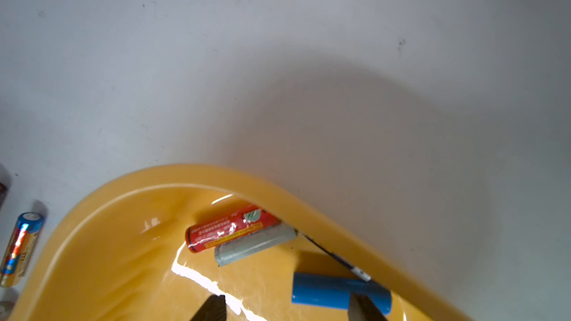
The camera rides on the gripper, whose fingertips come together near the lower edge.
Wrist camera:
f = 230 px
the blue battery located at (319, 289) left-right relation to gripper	Right.
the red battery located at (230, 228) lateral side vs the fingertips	Left.
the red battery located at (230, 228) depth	4.6 inches.
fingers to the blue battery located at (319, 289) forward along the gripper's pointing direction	0.7 inches.
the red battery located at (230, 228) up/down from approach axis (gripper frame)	0.5 inches up.
